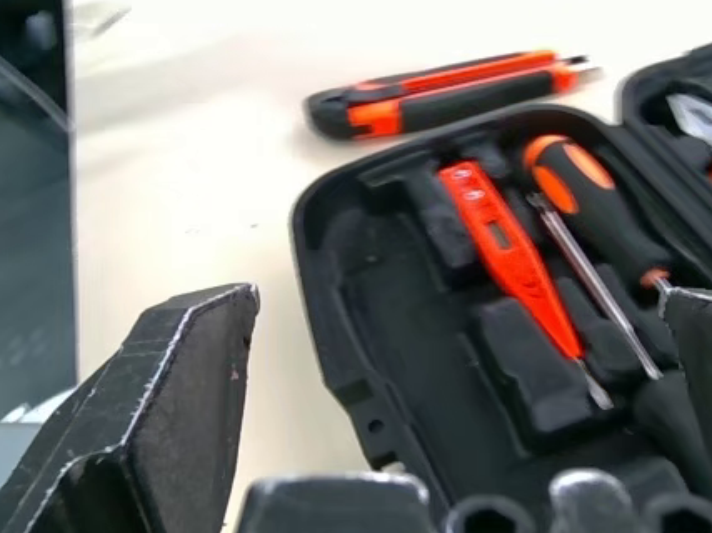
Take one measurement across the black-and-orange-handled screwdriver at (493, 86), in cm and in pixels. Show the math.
Physical size ≈ 15.1 cm
Endpoints: (310, 121), (595, 67)
Size in pixels = √((595 − 310)² + (121 − 67)²) = 290 px
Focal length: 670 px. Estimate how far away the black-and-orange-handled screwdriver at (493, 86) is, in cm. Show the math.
Depth = focal length × physical size / size in pixels = 670 × 15.1 / 290 = 34.9 cm
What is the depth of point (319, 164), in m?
0.329
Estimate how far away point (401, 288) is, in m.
0.258
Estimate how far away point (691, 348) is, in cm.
9.5
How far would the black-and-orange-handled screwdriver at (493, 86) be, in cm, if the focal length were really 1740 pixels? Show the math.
Depth = focal length × physical size / size in pixels = 1740 × 15.1 / 290 = 90.6 cm
